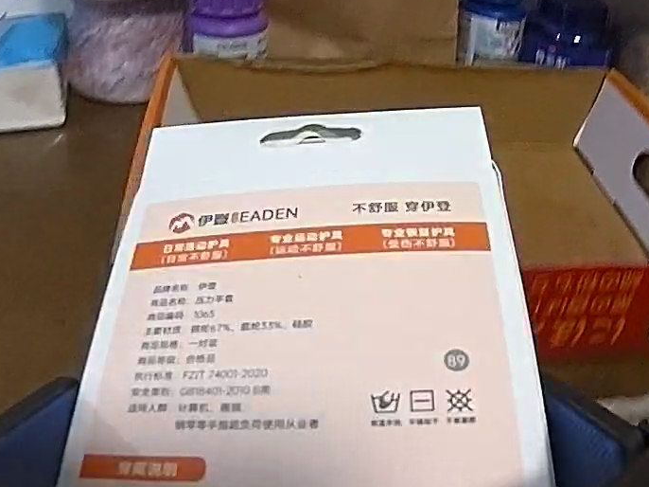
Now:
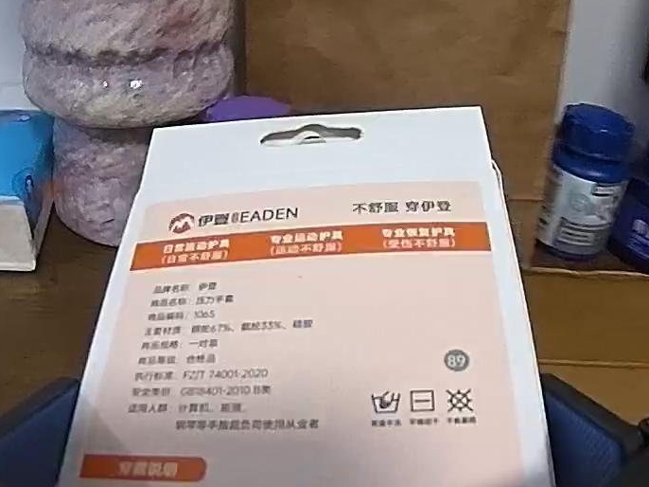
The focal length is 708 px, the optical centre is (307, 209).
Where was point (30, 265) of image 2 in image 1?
[61, 120]
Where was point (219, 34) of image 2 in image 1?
out of view
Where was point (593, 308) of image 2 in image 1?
[502, 97]
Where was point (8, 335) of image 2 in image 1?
[53, 165]
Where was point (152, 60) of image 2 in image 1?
out of view
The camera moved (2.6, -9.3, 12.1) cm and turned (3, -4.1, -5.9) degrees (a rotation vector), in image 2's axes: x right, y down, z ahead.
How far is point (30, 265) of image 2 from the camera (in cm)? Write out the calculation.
Same point in image 1: (61, 120)
Lens distortion: too large to triangulate
Estimated depth ≈ 41.1 cm
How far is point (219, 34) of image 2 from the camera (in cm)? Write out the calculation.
Same point in image 1: out of view, so can't triangulate
Estimated depth ≈ 40.1 cm
